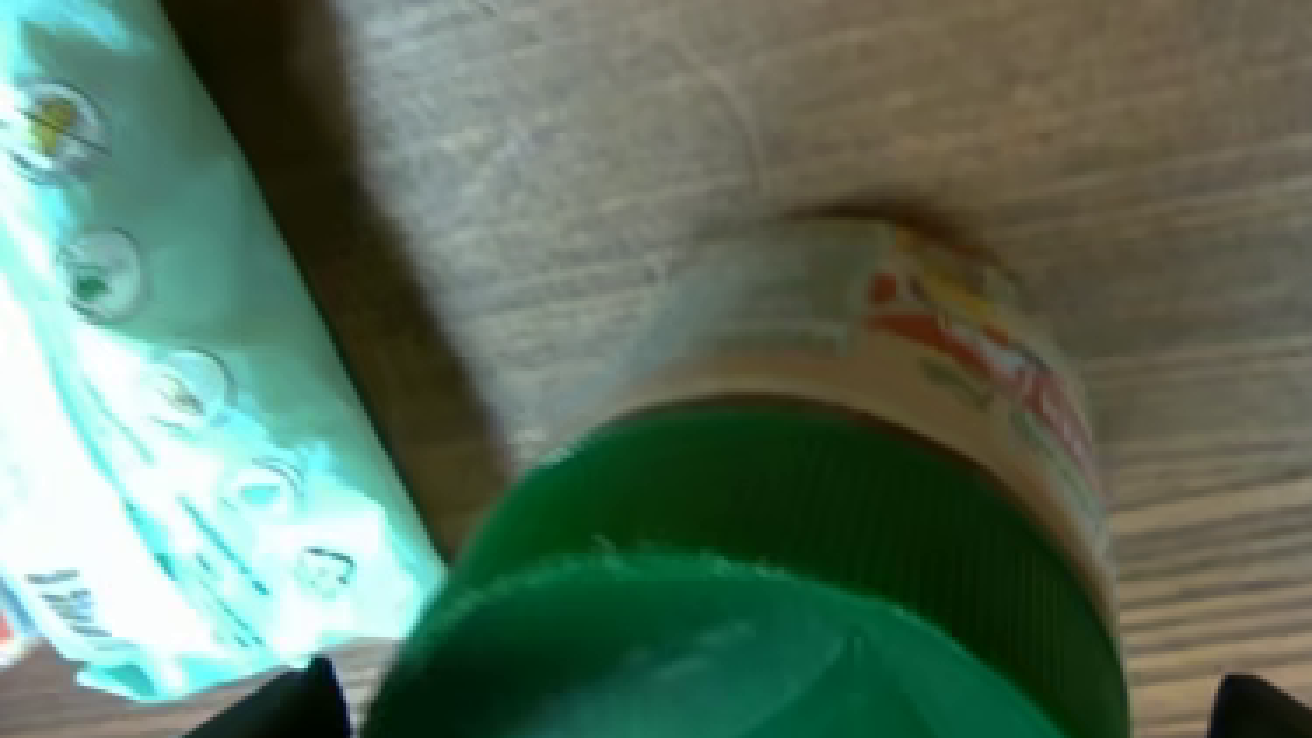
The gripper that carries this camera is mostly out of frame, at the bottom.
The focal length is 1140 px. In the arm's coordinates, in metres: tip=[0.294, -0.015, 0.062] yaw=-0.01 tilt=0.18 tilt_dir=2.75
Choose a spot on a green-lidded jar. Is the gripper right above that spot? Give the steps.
Green-lidded jar: pixel (977, 389)
Going straight down, the gripper lands at: (770, 728)
Offset right in the picture ≈ 0.015 m
Offset up in the picture ≈ 0.019 m
Picture right, in the arm's axes = (cos(yaw), sin(yaw)) = (cos(-0.01), sin(-0.01)) = (1.000, -0.010)
Picture up, in the arm's axes = (-sin(yaw), cos(yaw)) = (0.010, 1.000)
Move = offset right × picture right + offset up × picture up = 0.015 × (1.000, -0.010) + 0.019 × (0.010, 1.000) = (0.015, 0.019) m
Target = tip + move = (0.294, -0.015) + (0.015, 0.019) = (0.309, 0.004) m
Distance to move = √(0.015² + 0.019²) = 0.024 m
Lined up (within 0.02 m)? 0.024 ≥ 0.02, so no
